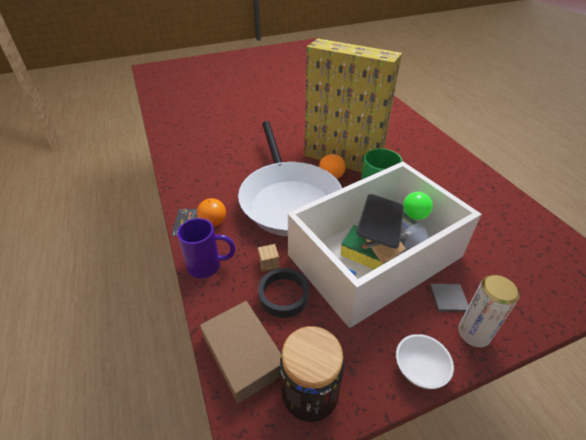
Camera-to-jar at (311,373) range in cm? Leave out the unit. 50.0
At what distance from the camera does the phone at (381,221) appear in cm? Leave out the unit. 70.7
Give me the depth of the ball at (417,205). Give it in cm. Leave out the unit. 75.9
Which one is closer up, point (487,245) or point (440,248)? point (440,248)
